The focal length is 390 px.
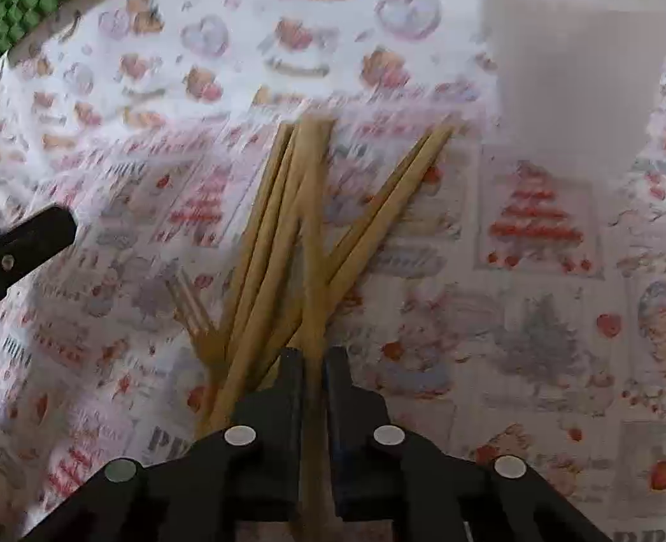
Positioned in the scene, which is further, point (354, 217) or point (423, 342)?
point (354, 217)

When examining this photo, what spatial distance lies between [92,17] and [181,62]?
0.082 m

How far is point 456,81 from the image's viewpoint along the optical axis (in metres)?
0.212

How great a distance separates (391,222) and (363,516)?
0.123m

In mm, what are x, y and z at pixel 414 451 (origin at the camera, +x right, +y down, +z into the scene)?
(16, 35, 68)

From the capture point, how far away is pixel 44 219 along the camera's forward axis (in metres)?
0.121

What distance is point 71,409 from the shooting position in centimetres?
15.9

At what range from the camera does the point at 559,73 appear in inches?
4.41

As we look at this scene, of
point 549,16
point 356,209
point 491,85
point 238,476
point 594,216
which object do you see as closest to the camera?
point 238,476

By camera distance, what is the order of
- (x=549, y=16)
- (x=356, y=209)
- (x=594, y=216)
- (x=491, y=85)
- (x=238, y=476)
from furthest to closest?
(x=491, y=85)
(x=356, y=209)
(x=594, y=216)
(x=549, y=16)
(x=238, y=476)

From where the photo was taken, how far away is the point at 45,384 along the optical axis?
17.3 cm

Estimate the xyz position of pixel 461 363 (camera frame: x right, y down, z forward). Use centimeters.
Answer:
(4.4, 3.2, 12.6)

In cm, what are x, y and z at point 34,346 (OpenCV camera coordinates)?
(-19.0, 5.1, 19.4)

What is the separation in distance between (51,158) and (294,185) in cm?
33.9

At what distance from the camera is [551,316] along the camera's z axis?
125mm

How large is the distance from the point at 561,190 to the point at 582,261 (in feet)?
0.125

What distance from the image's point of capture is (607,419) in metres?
0.098

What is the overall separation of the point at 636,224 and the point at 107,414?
25.2 cm

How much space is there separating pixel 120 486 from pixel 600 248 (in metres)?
0.171

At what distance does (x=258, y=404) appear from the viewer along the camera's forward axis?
0.085 m

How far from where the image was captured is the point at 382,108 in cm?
21.8

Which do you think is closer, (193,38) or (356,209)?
(356,209)

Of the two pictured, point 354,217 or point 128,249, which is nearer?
point 354,217
